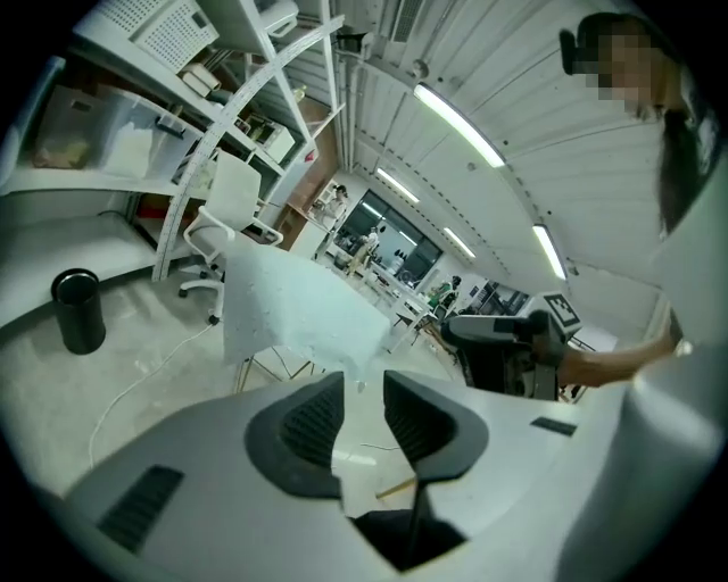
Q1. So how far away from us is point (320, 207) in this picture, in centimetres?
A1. About 298 centimetres

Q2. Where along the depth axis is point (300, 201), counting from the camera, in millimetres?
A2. About 3928 millimetres

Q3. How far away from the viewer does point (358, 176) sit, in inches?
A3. About 181 inches

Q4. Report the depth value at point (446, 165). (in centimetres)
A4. About 241 centimetres

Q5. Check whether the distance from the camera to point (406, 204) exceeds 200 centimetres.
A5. Yes

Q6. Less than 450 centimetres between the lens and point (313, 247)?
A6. Yes

